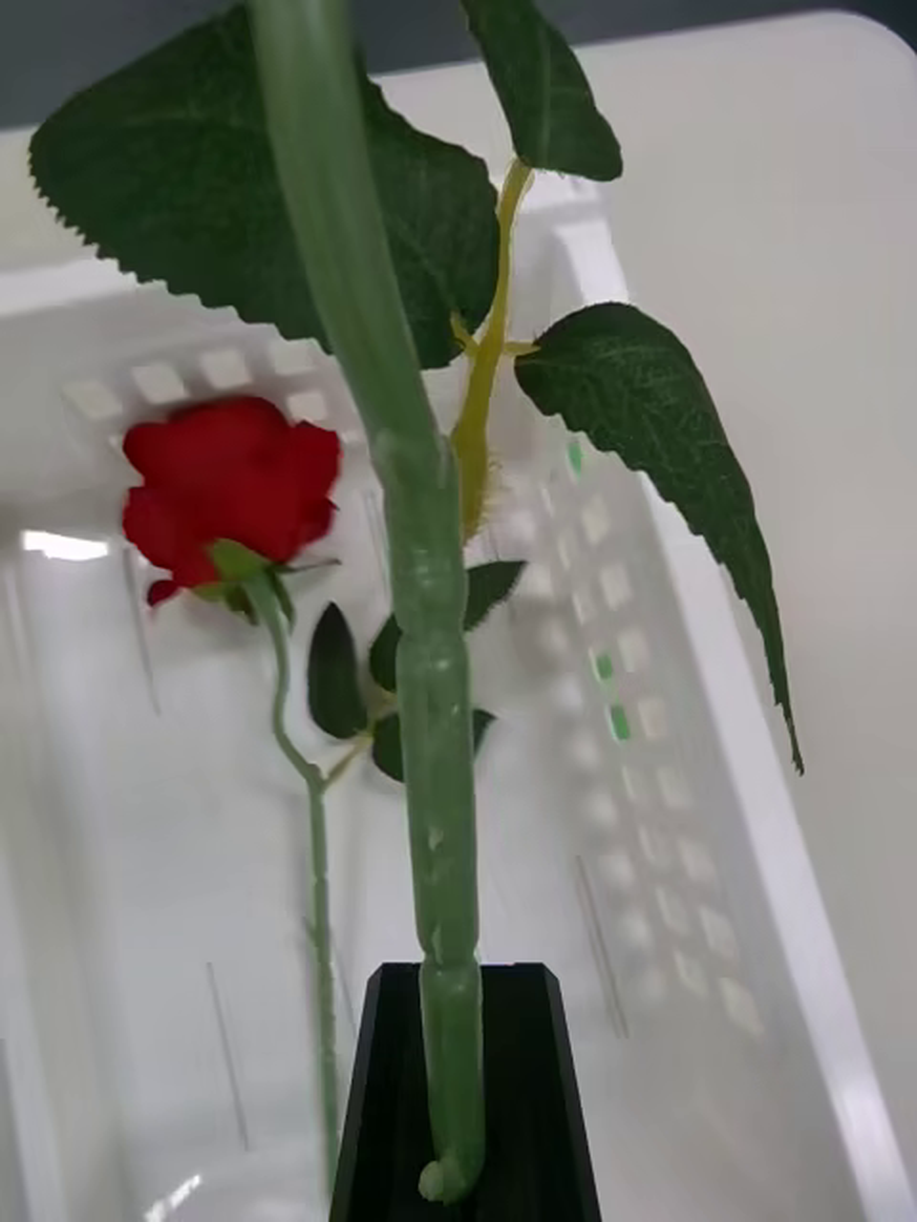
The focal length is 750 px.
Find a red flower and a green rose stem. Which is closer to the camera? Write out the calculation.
Red flower: pixel (249, 472), depth ≈ 26.3 cm
Green rose stem: pixel (266, 604), depth ≈ 30.3 cm
Compare the depths: 26.3 < 30.3
Closer: red flower
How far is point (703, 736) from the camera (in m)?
0.232
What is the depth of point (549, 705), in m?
0.322
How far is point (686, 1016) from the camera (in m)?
0.292
